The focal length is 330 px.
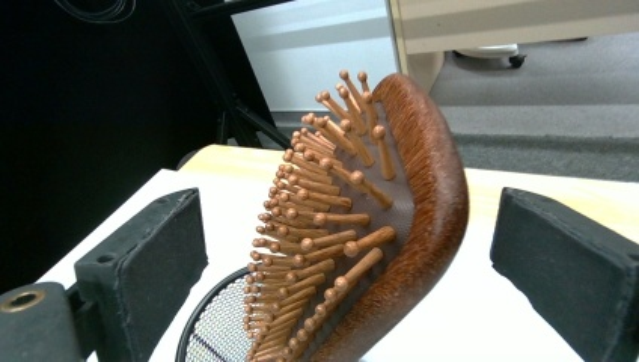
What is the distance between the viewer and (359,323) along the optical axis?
76 millimetres

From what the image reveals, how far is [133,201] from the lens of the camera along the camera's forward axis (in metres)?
0.51

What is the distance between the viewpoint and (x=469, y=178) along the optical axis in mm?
362

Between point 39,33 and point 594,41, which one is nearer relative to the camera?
point 39,33

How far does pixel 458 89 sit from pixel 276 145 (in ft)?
3.13

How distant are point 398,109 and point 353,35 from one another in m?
1.34

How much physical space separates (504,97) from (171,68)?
145.7 cm

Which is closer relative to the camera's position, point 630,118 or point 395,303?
point 395,303

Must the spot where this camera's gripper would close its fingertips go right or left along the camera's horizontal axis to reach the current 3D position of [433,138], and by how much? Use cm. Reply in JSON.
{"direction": "right", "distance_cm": 1.9}

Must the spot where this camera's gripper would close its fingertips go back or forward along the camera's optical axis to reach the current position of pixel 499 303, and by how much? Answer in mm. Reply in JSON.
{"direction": "forward", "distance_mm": 127}

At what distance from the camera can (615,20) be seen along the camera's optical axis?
95.7 cm

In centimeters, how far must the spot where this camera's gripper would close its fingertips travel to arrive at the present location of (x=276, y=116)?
178.6

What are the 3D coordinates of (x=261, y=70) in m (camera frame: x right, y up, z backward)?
(-0.290, 0.562, -1.664)

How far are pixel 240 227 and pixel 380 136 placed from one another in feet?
1.07

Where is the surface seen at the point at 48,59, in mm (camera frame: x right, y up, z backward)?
(-889, 399, -1072)

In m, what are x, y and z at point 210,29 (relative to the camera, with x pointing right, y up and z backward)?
(-0.434, 0.606, -1.307)

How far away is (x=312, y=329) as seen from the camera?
0.08 metres

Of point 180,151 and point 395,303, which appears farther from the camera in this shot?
point 180,151

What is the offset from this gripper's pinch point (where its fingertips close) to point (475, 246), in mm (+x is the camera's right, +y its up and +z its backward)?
(126, -50, -168)

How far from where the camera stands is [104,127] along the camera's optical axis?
1.23 metres

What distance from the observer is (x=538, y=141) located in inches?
47.44

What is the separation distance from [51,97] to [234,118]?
0.64 meters

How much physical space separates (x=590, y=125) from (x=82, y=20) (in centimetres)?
184.3

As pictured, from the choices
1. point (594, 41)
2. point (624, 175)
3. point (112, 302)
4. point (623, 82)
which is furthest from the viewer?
point (594, 41)

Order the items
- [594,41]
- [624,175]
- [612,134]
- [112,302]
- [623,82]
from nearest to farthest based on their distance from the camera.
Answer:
[112,302] → [624,175] → [612,134] → [623,82] → [594,41]

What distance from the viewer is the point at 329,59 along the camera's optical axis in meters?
1.44

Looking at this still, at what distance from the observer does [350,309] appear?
0.252 feet
